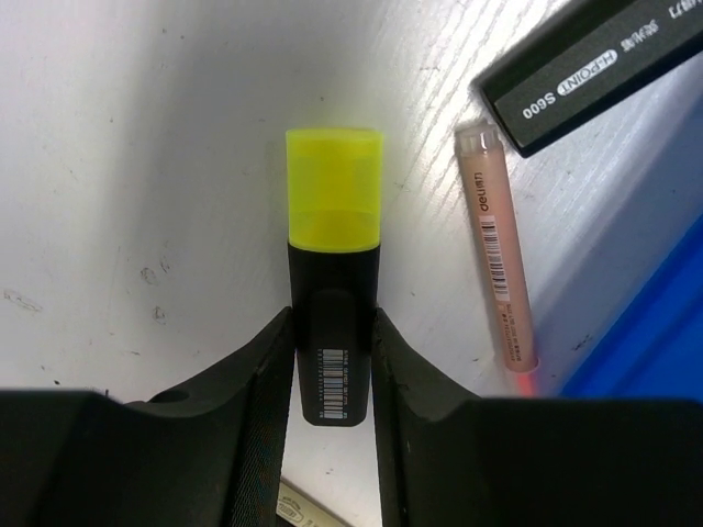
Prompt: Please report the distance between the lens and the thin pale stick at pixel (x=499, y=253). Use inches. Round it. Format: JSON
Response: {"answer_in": 5}

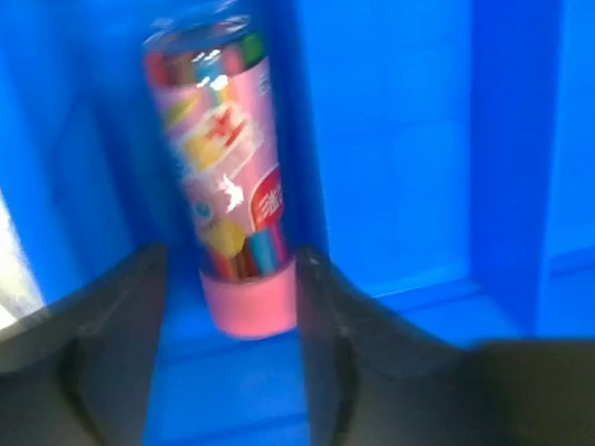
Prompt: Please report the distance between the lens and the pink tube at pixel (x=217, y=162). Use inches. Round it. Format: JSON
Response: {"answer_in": 7}

